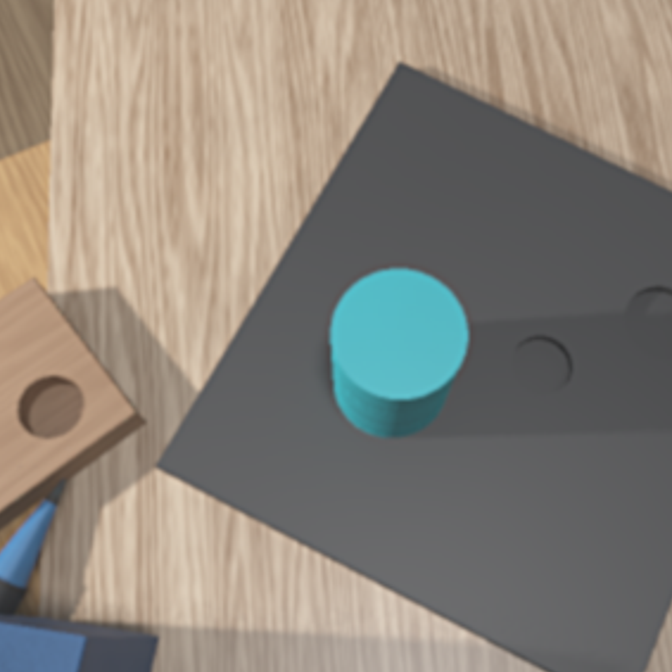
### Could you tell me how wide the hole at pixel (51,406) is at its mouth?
2.3 centimeters

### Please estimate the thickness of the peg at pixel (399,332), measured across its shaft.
4.3 centimeters

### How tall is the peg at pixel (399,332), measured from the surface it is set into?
6.2 centimeters

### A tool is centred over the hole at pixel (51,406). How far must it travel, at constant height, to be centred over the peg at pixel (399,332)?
12.3 centimeters

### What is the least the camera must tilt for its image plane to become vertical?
73°

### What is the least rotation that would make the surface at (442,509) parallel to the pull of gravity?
90°

